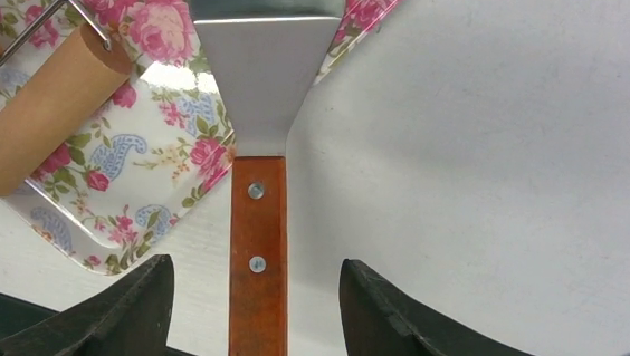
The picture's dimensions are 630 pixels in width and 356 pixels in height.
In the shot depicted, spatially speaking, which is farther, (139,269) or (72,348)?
(139,269)

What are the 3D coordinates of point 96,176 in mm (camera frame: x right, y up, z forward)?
(-122, 1, 260)

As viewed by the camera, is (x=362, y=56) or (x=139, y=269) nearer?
(x=139, y=269)

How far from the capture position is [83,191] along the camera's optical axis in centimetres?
26.4

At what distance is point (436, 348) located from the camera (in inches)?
3.06

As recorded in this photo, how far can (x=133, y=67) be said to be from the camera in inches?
9.26

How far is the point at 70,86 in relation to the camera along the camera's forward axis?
0.687 ft

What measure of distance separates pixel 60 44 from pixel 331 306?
0.650ft

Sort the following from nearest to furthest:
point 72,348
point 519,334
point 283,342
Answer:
point 72,348
point 283,342
point 519,334

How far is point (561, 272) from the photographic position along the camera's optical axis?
0.875 ft

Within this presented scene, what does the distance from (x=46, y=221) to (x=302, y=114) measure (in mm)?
159

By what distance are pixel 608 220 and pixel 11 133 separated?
0.30m

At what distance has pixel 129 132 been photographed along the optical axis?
0.25 m

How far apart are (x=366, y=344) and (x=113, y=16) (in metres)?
0.20

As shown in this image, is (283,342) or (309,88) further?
(309,88)

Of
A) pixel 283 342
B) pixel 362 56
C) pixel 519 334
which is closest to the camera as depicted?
pixel 283 342

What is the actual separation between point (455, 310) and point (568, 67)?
0.14 meters

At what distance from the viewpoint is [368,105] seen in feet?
0.79

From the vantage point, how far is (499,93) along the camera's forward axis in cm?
23.4

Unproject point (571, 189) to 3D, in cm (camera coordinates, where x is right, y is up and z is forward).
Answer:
(12.4, -0.6, 25.0)

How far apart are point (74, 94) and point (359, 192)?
5.76 inches

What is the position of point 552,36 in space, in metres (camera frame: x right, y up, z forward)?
(0.102, 0.061, 0.224)

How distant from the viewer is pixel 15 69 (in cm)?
23.9
